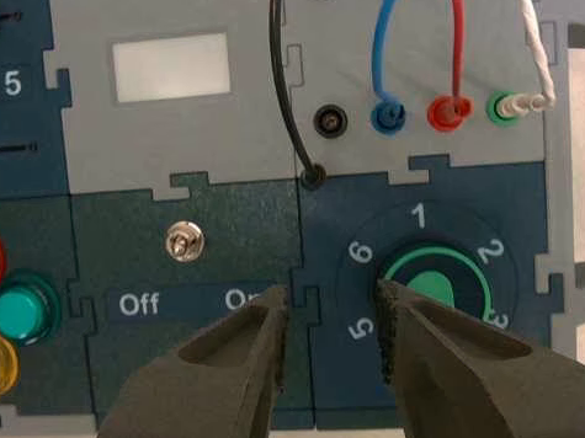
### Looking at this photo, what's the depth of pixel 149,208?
Somewhere near 0.227 meters.

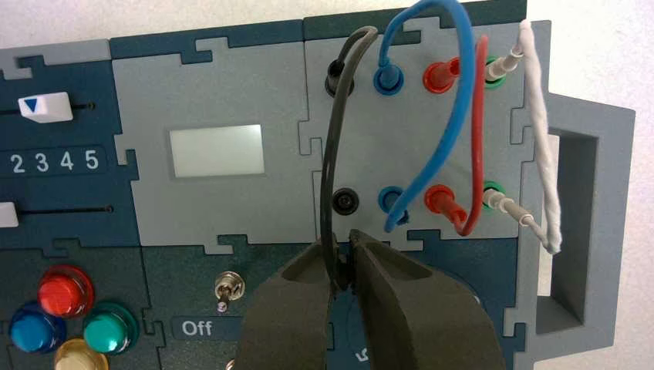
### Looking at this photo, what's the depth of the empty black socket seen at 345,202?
Somewhere near 0.164 meters.

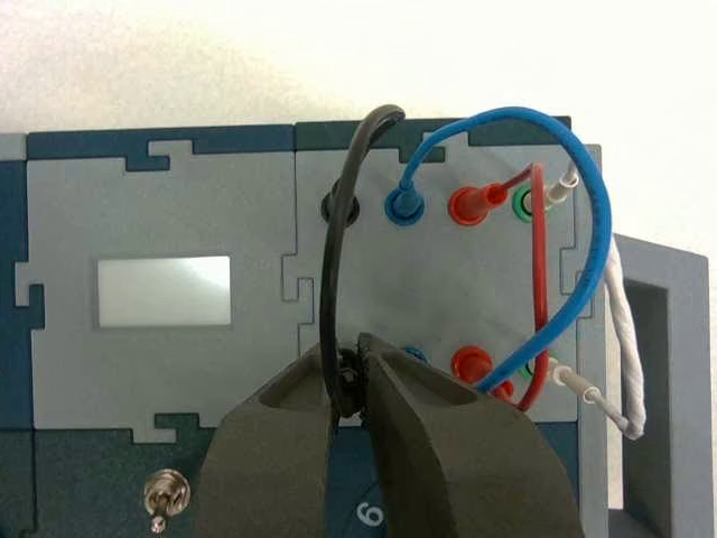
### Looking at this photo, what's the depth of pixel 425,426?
Somewhere near 0.082 meters.

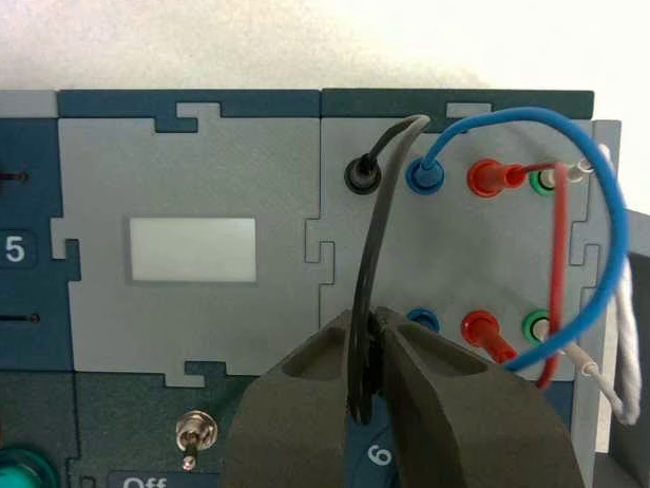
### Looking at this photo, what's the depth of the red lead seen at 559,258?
Somewhere near 0.165 meters.

